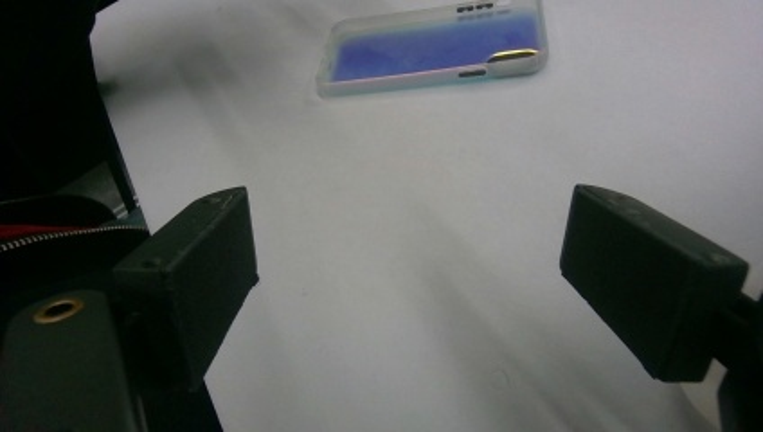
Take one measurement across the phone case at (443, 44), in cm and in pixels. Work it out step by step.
Actual size ≈ 15.2 cm
Opposite edges: (325, 58), (545, 33)
Size in pixels = sqrt((545 - 325)^2 + (58 - 33)^2) = 221 px
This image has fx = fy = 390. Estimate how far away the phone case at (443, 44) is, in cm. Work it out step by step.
Distance = focal length * actual size / size in pixels = 390 * 15.2 / 221 = 26.8 cm
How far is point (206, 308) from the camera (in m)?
0.077
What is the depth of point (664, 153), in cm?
17.9
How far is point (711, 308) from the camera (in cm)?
6.1
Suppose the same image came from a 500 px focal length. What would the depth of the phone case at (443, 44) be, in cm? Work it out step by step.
Distance = focal length * actual size / size in pixels = 500 * 15.2 / 221 = 34.4 cm
